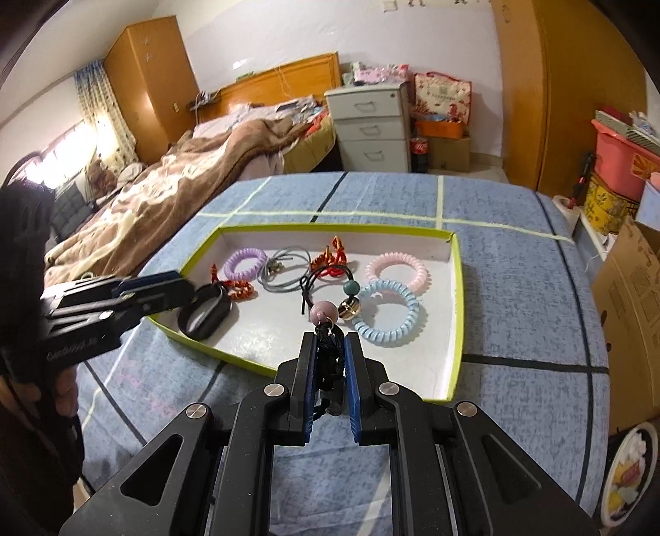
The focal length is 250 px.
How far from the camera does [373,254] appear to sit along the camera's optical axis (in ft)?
0.81

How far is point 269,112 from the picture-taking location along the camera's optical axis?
4.510 ft

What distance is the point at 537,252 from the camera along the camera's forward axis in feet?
0.66

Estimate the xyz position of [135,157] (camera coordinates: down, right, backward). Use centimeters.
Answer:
(-125.3, -202.1, -186.9)

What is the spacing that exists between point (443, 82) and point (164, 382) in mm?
1673

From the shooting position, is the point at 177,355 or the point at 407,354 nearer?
the point at 407,354

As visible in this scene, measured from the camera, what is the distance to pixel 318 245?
10.47 inches

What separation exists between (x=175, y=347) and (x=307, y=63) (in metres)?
1.82

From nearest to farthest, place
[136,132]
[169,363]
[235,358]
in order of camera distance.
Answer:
1. [235,358]
2. [169,363]
3. [136,132]

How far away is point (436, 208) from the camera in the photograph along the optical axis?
11.15 inches

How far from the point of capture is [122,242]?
0.55 m

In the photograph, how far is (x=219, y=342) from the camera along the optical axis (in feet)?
0.70

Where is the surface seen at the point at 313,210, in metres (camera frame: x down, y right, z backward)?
(-0.090, -0.020, -0.335)

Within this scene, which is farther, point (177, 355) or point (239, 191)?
point (239, 191)

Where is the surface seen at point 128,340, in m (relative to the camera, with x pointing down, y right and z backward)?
(0.079, -0.249, -0.237)

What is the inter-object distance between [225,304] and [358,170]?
1.33 meters

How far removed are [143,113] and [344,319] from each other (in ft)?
8.59

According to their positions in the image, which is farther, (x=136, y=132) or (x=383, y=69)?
(x=136, y=132)

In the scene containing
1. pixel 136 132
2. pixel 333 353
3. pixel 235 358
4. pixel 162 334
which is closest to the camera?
pixel 333 353

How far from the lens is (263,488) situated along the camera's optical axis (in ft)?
0.13

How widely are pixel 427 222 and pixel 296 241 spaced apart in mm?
149

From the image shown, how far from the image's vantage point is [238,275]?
0.851ft

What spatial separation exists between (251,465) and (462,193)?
35.4cm
